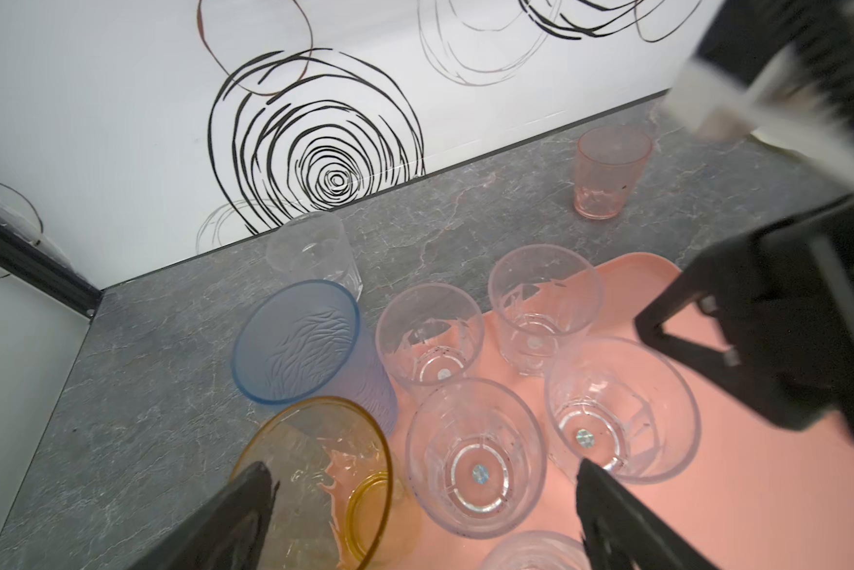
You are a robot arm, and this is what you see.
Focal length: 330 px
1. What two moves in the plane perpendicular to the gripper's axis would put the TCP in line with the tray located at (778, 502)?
9.7 in right; 5.3 in down
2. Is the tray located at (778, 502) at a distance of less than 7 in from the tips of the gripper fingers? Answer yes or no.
no
